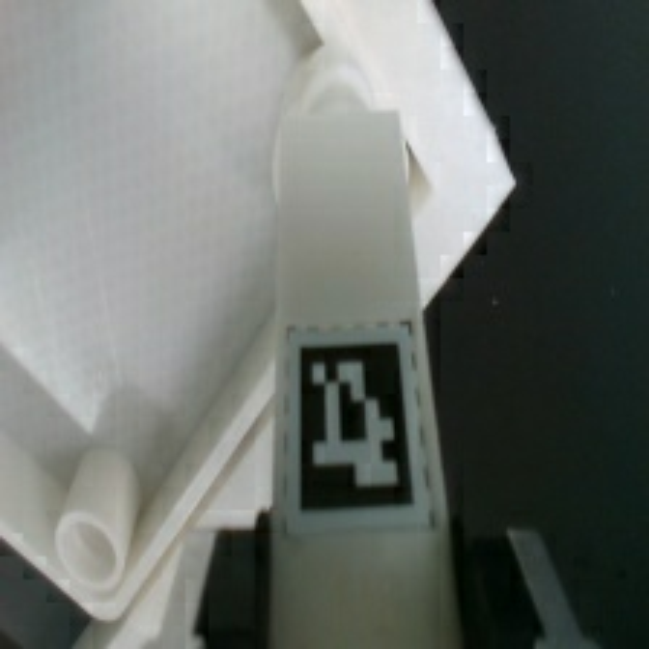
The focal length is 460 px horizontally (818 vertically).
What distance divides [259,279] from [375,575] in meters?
0.138

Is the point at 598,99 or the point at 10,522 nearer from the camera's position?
the point at 598,99

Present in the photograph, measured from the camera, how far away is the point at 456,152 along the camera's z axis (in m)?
0.156

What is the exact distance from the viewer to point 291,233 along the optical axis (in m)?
0.096

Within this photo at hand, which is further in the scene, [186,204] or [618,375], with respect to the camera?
[618,375]

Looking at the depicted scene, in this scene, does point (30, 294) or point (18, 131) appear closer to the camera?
point (18, 131)

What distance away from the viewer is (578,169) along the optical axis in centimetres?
18.8

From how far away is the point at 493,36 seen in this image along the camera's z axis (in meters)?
0.171

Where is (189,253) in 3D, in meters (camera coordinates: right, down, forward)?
(-0.061, -0.016, 0.199)

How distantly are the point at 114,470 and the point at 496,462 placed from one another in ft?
0.648

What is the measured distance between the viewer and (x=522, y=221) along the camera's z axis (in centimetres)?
19.6

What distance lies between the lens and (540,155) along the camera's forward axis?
0.186 m

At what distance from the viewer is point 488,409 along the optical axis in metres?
0.230

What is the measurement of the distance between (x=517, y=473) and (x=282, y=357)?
19.6 cm

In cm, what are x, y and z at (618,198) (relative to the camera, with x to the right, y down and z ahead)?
(12.1, -2.8, 19.2)

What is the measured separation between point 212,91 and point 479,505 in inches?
7.18

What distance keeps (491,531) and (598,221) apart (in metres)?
0.112

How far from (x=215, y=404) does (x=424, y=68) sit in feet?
0.438

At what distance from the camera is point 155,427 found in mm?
232

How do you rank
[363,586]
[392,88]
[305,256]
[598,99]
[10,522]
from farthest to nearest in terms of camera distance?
[10,522]
[598,99]
[392,88]
[305,256]
[363,586]

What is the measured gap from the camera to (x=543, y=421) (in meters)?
0.231

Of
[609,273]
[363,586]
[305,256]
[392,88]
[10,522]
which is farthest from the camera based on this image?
[10,522]

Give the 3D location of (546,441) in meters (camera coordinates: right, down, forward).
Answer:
(0.111, 0.035, 0.236)
